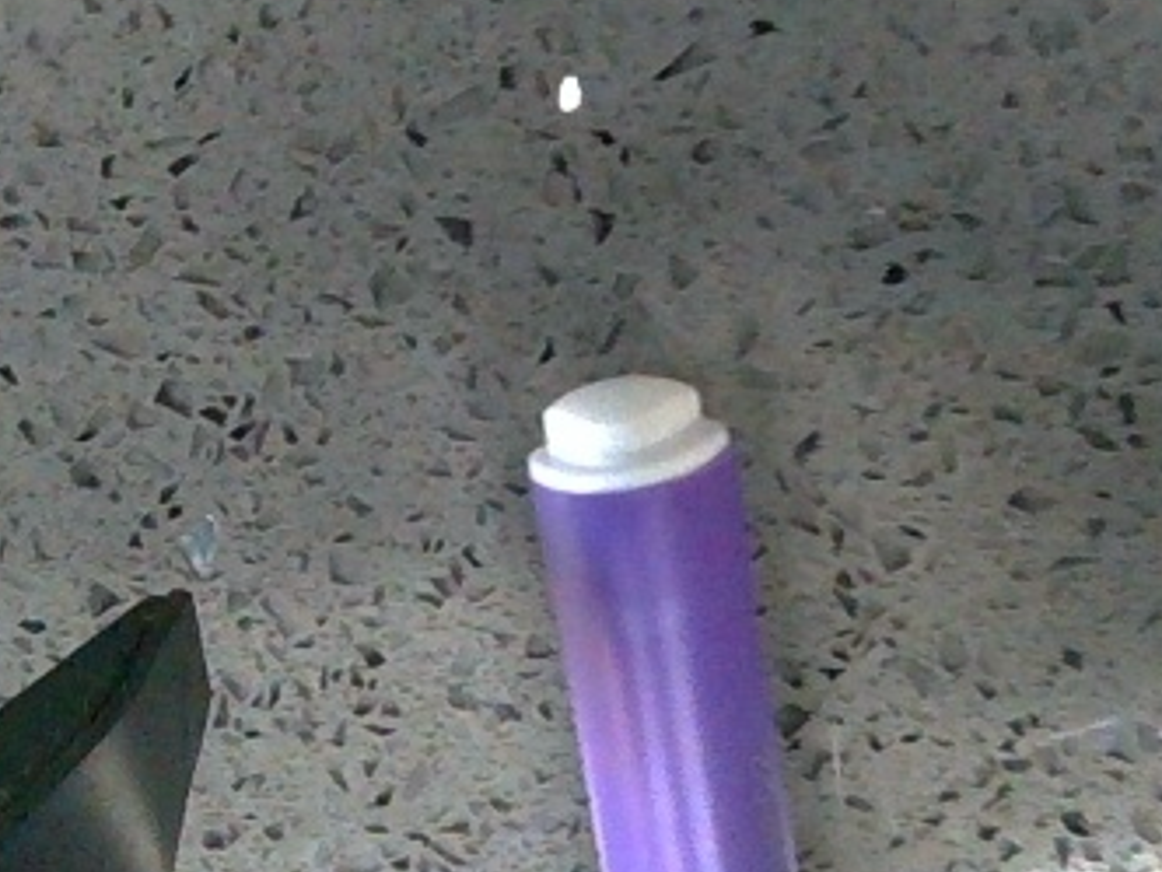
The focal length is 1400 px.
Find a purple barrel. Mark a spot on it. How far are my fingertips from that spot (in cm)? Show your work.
Where the fingertips would meet: at (741, 651), depth ≈ 10.2 cm
Purple barrel: at (638, 485), depth ≈ 10.2 cm
Forward = object depth - fingertip depth = 10.2 - 10.2 = 0.0 cm
Right of the fingertips ≈ -0.7 cm
Down from the fingertips ≈ -1.2 cm
Straight-line distance = √(forward² + right² + down²) = √(0.0² + (-0.7)² + (-1.2)²) = 1.4 cm
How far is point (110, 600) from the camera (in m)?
0.118
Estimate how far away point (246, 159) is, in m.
0.111
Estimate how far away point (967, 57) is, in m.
0.107
